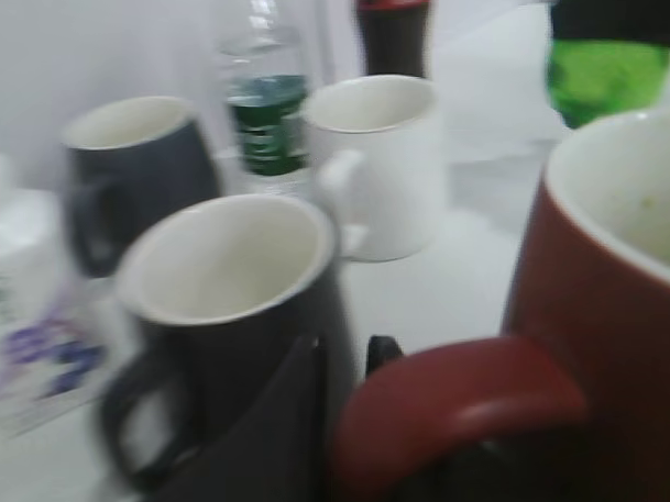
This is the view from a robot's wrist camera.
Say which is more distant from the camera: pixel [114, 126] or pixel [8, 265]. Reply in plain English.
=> The farther one is pixel [114, 126].
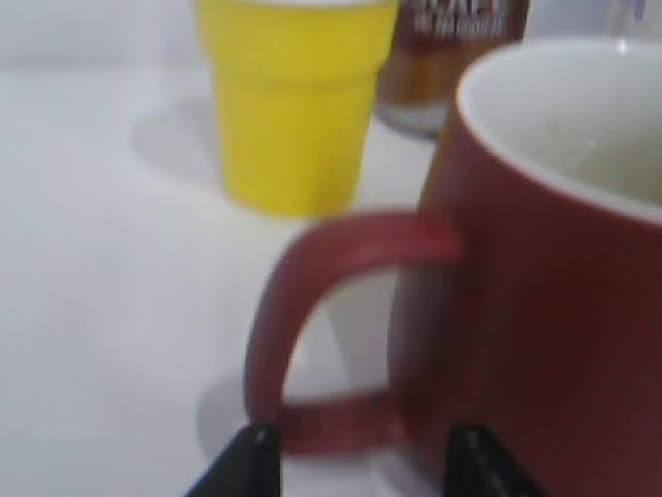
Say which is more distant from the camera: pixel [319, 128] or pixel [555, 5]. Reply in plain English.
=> The farther one is pixel [555, 5].
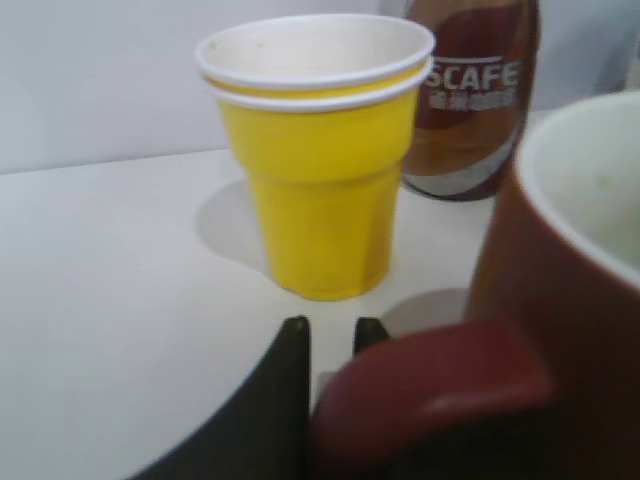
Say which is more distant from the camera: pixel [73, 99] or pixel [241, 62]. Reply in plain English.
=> The farther one is pixel [73, 99].
